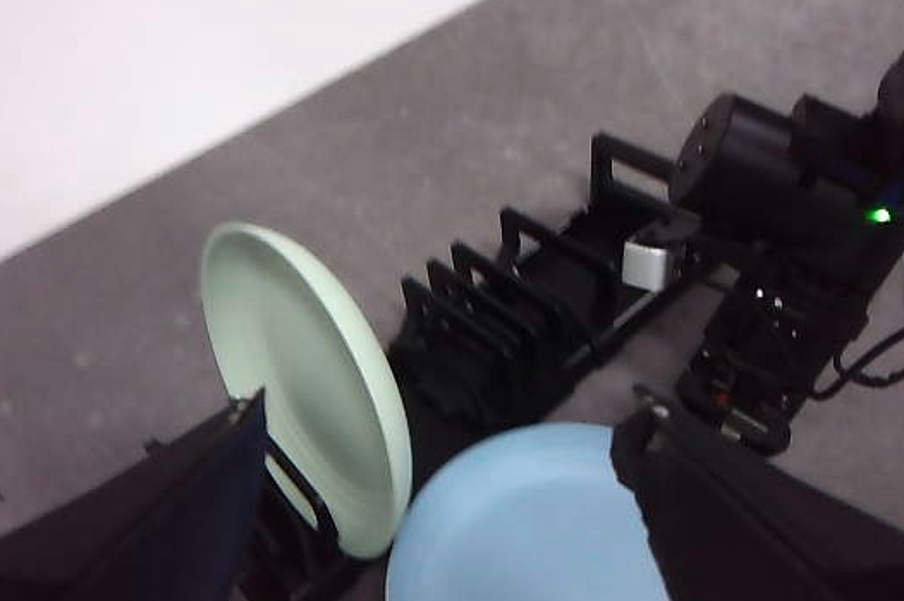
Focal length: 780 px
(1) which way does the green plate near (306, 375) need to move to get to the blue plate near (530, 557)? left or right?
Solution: right
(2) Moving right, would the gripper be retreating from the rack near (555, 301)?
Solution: no
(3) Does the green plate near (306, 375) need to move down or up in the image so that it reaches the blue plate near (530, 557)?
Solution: down
